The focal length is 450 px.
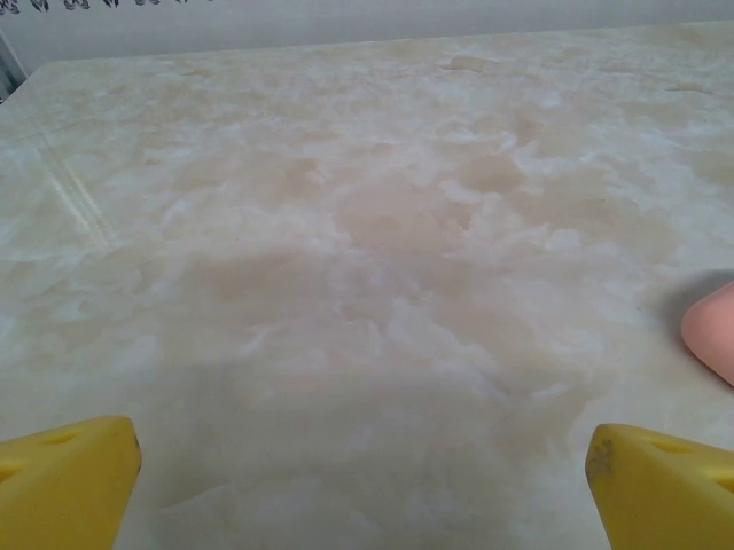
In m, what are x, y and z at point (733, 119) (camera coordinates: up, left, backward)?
(0.101, -0.238, -0.284)

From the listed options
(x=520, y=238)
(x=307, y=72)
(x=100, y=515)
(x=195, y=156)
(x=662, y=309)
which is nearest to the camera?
(x=100, y=515)

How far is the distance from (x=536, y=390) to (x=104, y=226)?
232 mm

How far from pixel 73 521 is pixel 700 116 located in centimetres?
37.1

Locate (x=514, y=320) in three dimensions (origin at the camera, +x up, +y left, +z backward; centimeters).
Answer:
(-1.8, -6.6, -19.1)

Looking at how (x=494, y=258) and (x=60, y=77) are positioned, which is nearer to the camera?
(x=494, y=258)

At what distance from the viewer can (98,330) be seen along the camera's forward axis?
0.199m

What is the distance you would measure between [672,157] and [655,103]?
0.065m

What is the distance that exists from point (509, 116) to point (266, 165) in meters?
0.163

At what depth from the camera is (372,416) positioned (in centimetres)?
16.6

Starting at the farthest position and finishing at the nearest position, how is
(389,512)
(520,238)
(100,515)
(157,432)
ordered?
(520,238) > (157,432) > (389,512) > (100,515)

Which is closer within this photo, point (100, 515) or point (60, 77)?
point (100, 515)

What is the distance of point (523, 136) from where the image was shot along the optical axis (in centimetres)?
28.2

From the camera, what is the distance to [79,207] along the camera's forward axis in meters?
0.258

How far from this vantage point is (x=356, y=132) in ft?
0.967

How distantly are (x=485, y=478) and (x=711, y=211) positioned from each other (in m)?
0.189

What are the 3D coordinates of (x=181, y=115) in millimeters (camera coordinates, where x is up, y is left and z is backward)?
(118, 128, -322)

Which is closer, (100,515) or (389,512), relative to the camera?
(100,515)

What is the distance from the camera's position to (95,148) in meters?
0.300

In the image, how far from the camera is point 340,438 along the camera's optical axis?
0.530 feet

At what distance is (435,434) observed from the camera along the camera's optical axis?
0.527 ft

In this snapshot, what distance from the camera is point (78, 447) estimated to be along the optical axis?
0.076m

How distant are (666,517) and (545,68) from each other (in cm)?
35.0
